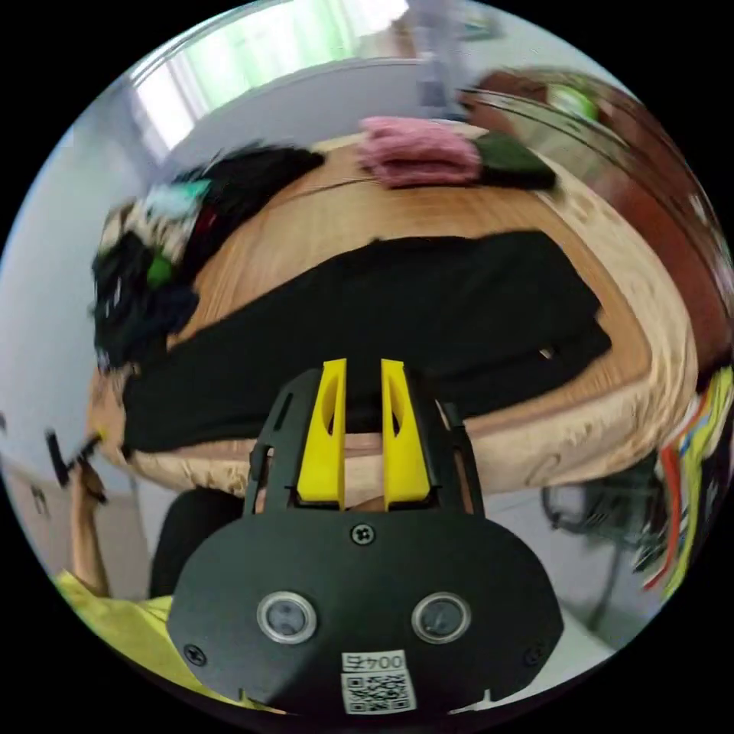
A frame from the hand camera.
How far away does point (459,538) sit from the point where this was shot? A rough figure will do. 4 cm
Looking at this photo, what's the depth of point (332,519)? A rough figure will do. 5 cm
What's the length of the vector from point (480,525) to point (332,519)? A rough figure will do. 4 cm
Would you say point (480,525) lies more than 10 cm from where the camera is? nope
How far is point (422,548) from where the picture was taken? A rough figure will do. 4 cm
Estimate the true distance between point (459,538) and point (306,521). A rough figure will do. 4 cm
